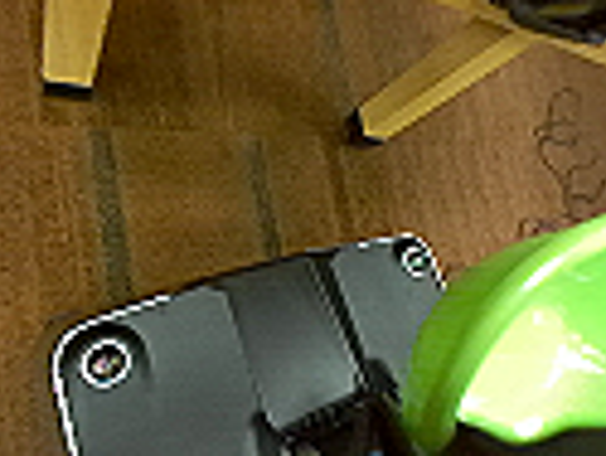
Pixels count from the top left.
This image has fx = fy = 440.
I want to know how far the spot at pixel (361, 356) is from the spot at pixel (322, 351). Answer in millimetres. 65 millimetres
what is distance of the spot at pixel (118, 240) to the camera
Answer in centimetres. 85.5 centimetres
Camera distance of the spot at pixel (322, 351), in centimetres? 71.3 centimetres
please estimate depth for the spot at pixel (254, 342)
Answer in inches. 26.6 inches
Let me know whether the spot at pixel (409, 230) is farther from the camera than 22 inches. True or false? True
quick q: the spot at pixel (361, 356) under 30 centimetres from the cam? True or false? False
